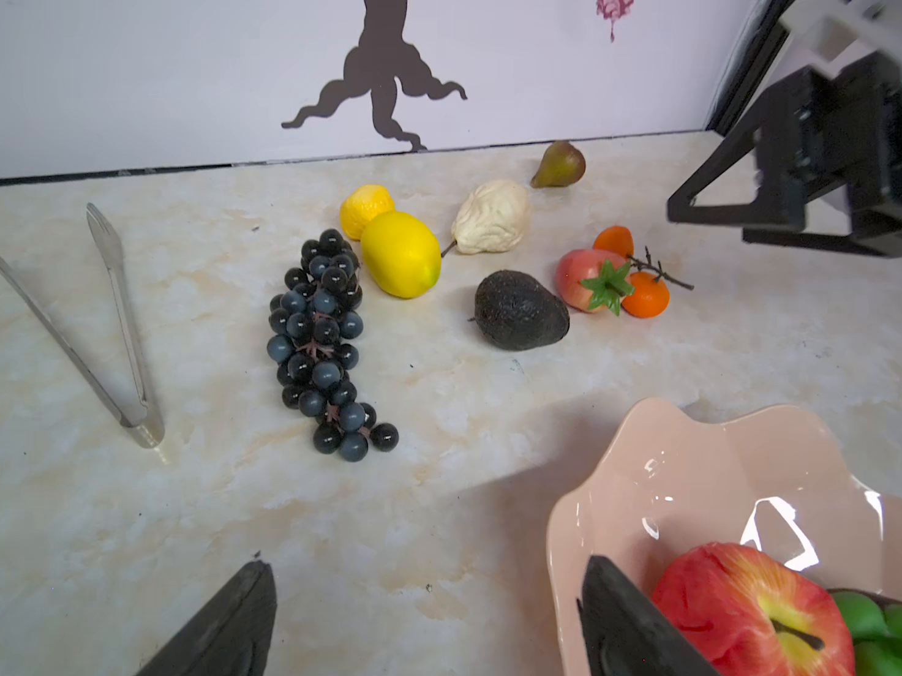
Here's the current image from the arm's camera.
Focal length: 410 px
If the photo is cropped starting at the lower edge, would the green calyx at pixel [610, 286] be removed before the red apple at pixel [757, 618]? Answer: no
Would it be incorrect to say the red apple sits farther from the lens than the avocado? Answer: yes
From the camera's view, would pushing the red apple on its left side make it slide toward the avocado? Answer: no
A laser rangefinder at the camera fires one pulse that strikes both the red apple and the green calyx. Does the reflection off the red apple come back later? Answer: no
Measuring each object's horizontal distance from the right edge of the image, which is farther, the avocado or the red apple? Answer: the avocado
Suppose the image is mirrored so that its top and bottom trade places. Is the green calyx then on the right or left side? Answer: right
